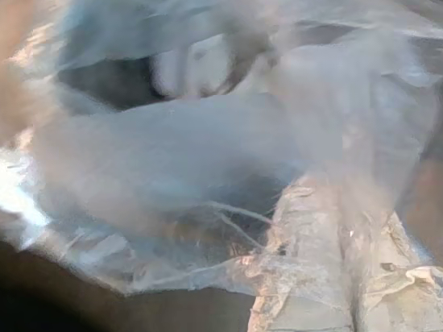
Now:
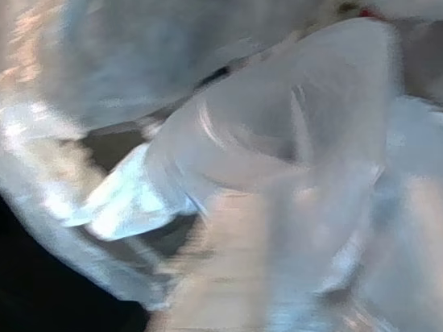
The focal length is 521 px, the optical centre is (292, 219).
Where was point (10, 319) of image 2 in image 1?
out of view
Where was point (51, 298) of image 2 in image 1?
out of view
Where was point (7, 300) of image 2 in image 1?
out of view
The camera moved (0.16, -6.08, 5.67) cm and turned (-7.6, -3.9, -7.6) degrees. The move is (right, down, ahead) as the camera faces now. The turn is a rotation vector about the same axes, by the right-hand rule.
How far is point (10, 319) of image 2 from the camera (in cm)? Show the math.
Same point in image 1: out of view, so can't triangulate
Estimated depth ≈ 47.6 cm
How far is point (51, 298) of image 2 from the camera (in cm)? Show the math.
Same point in image 1: out of view, so can't triangulate
Estimated depth ≈ 53.2 cm
